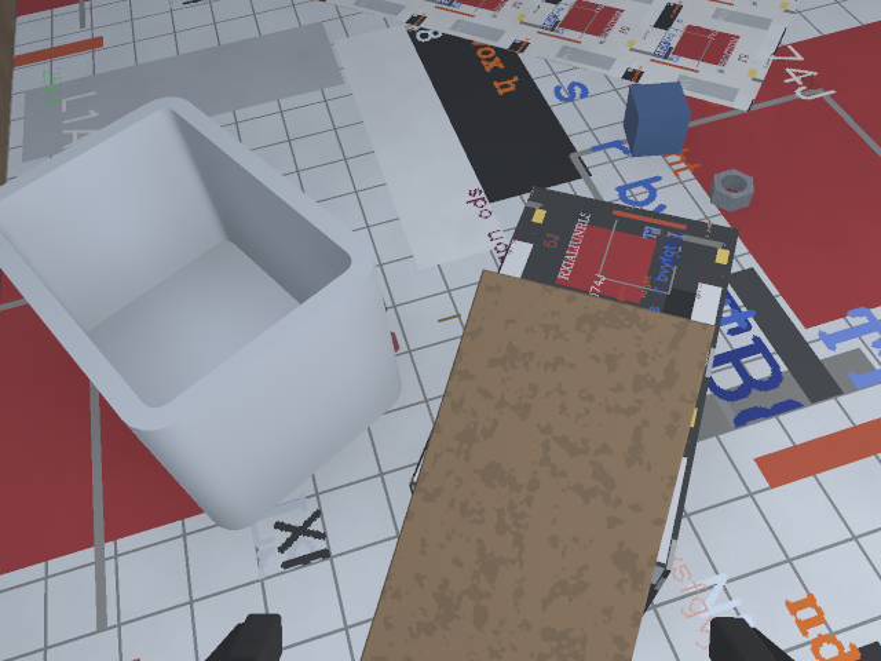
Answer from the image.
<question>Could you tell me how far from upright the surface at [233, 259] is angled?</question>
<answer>90°</answer>
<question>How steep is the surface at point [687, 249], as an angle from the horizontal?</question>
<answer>0°</answer>
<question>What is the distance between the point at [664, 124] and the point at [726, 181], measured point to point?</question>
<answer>37 millimeters</answer>
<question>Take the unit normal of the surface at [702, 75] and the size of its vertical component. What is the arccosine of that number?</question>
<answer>0°</answer>
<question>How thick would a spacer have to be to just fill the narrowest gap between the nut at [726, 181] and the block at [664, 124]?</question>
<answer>25 millimeters</answer>
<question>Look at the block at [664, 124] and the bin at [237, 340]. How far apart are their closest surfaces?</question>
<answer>156 millimeters</answer>
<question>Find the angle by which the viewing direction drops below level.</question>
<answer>55°</answer>
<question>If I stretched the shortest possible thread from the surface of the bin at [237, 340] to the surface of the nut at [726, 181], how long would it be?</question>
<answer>159 millimeters</answer>
